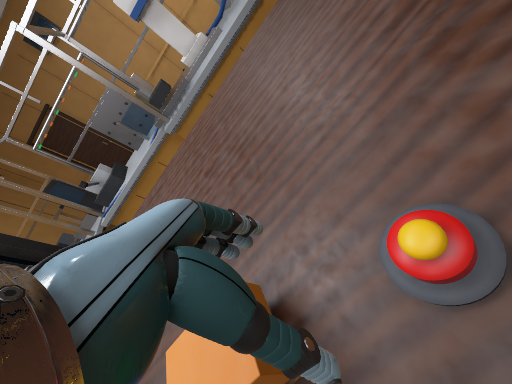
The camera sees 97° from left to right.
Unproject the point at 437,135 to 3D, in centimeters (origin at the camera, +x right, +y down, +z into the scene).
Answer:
(26.3, -8.2, 33.0)

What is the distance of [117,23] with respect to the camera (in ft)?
15.50

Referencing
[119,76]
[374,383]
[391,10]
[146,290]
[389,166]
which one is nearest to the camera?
[146,290]

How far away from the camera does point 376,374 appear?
0.27 m

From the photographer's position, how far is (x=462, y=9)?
15.14 inches

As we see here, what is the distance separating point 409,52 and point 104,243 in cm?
56.3

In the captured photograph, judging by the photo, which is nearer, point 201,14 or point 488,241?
point 488,241

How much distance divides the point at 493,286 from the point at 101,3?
6.61 metres

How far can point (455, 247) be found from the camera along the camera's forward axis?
230 mm

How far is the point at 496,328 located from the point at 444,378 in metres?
0.07

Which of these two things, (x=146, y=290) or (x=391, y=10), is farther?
(x=391, y=10)

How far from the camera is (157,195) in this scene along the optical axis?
4.222 ft

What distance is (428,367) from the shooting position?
0.788 feet

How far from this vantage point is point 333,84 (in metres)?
0.55

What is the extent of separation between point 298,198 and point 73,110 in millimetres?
6629

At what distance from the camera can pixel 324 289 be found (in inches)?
14.05

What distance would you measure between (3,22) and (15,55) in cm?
52.4

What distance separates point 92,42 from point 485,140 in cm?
653.5

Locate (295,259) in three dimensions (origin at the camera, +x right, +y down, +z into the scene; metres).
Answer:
(0.073, 0.125, 0.420)

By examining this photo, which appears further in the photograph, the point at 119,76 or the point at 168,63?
the point at 168,63

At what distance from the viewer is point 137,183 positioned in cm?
236.9

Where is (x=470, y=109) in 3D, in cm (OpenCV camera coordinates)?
(29.4, -11.3, 31.3)

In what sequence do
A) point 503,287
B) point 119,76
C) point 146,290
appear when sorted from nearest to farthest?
point 146,290 < point 503,287 < point 119,76
